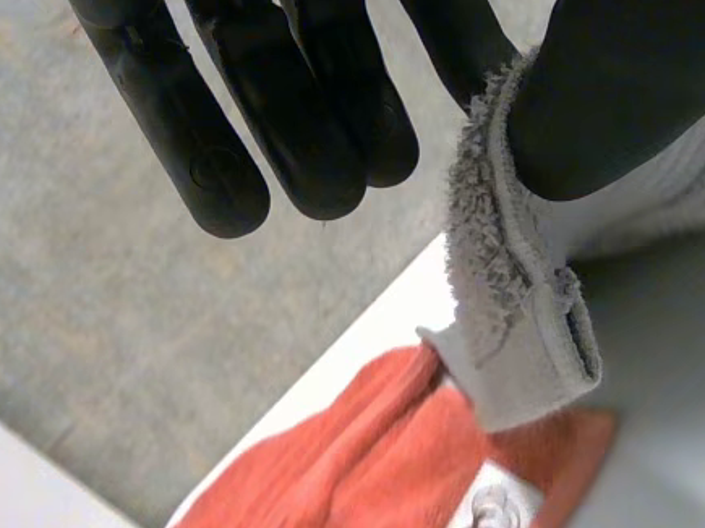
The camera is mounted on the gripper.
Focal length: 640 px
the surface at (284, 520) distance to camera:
0.393 m.
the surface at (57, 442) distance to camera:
0.668 m.
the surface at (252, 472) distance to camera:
0.479 m.
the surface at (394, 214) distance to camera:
0.698 m.
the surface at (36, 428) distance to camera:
0.661 m.
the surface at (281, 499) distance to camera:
0.406 m.
